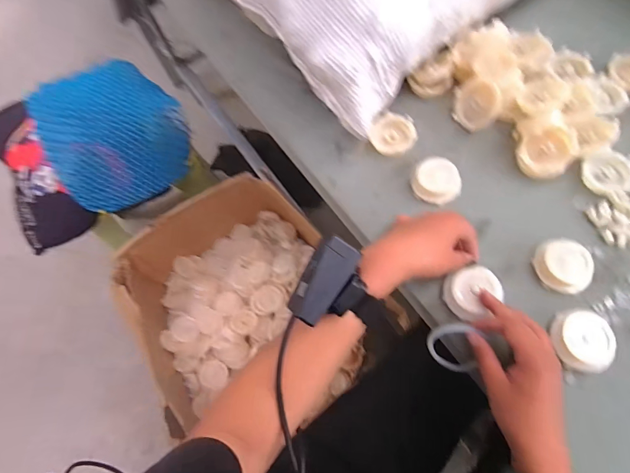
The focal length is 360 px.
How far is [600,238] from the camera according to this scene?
372 millimetres

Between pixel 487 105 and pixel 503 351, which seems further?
pixel 487 105

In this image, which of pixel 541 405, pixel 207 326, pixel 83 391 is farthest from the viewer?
pixel 83 391

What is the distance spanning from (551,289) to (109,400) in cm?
115.3

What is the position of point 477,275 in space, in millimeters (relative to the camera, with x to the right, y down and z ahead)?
(172, 41, 355)

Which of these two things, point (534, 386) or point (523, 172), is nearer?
point (534, 386)

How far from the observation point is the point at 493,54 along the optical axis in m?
0.424

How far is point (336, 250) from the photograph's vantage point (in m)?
0.274

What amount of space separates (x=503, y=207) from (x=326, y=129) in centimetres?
24.9

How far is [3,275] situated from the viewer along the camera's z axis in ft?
4.603

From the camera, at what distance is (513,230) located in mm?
426

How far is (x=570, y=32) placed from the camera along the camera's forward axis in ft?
1.891

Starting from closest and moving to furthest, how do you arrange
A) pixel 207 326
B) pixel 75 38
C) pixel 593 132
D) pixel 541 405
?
1. pixel 541 405
2. pixel 593 132
3. pixel 207 326
4. pixel 75 38

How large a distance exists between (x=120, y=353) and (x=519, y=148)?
3.591 ft

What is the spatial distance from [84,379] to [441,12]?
1.228 m

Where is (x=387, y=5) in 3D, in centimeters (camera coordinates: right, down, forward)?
(7.2, -22.1, 35.7)

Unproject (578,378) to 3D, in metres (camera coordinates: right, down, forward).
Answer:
(0.255, 0.137, 0.310)

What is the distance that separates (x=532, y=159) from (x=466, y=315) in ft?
0.700

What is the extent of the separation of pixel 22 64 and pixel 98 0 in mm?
493

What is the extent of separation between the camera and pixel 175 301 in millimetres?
955

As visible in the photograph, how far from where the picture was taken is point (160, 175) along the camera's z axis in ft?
2.771

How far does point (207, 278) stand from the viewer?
3.071 ft

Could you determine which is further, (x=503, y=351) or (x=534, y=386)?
(x=503, y=351)
